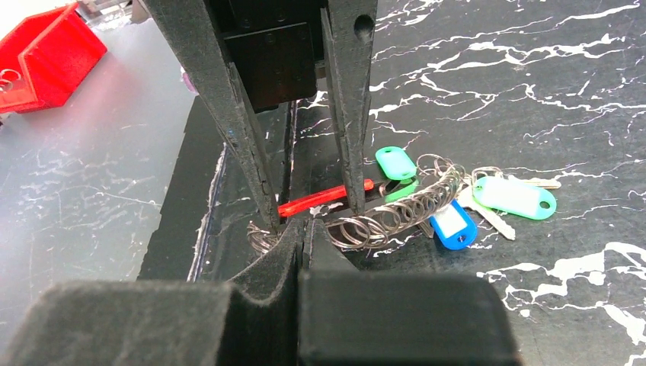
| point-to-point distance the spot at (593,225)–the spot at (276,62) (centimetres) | 20.4 |
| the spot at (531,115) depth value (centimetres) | 25.1 |
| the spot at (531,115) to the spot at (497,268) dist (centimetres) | 13.0 |
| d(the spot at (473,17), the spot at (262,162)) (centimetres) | 31.4 |
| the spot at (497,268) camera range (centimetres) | 19.6 |
